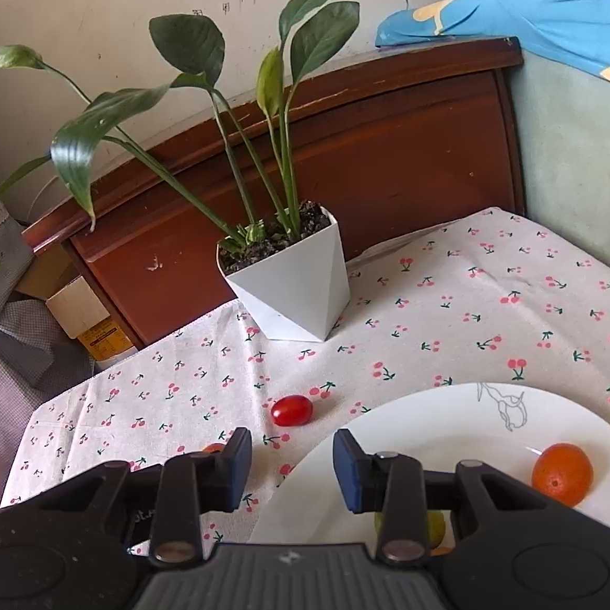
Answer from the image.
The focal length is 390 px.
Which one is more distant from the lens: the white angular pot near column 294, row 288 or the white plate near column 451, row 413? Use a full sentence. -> Between the white angular pot near column 294, row 288 and the white plate near column 451, row 413, the greater distance from the camera belongs to the white angular pot.
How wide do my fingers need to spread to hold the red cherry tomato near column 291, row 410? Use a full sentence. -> Side to side, the width of the red cherry tomato near column 291, row 410 is about 27 mm.
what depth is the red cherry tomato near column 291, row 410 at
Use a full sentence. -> Seen from the camera, the red cherry tomato near column 291, row 410 lies at a depth of 241 mm.
